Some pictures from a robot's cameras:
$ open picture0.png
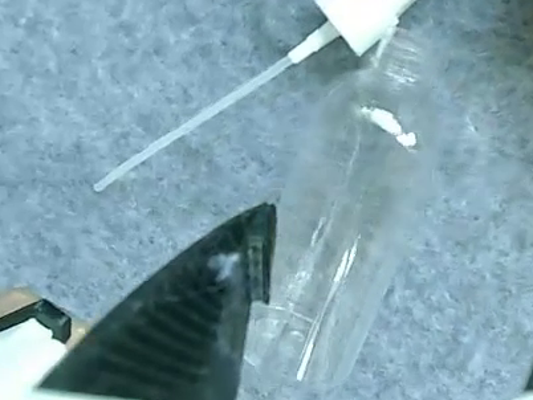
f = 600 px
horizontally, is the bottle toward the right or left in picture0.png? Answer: right
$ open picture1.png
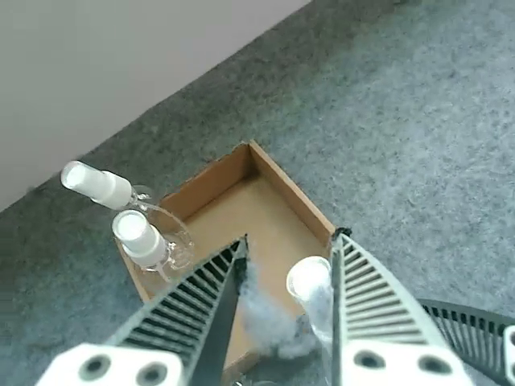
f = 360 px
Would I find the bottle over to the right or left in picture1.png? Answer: left
